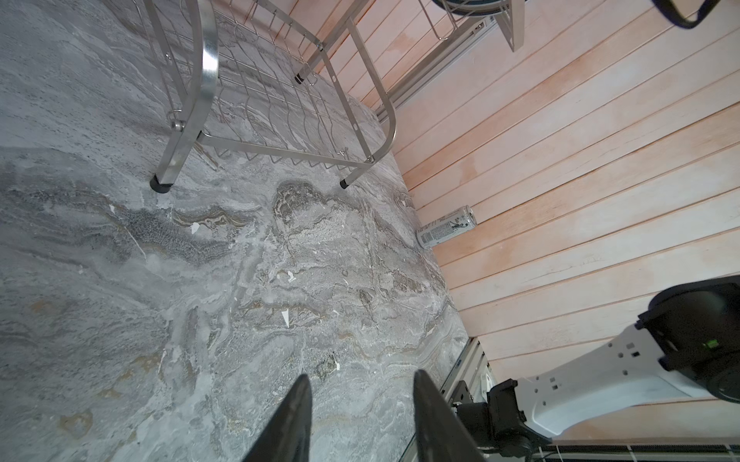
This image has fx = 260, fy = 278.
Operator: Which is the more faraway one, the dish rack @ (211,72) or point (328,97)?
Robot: Point (328,97), I'd say.
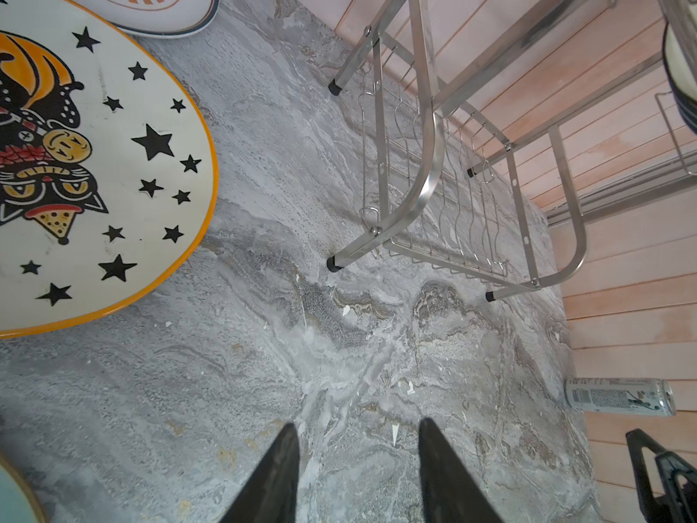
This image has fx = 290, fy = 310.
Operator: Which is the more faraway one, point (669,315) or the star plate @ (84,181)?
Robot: Point (669,315), I'd say.
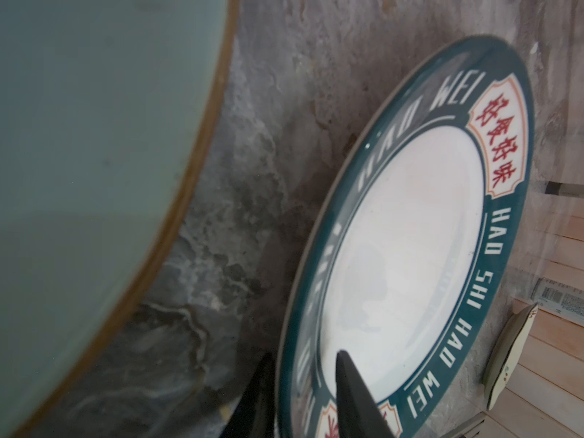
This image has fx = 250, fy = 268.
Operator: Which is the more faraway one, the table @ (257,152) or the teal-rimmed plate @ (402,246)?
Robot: The teal-rimmed plate, I'd say.
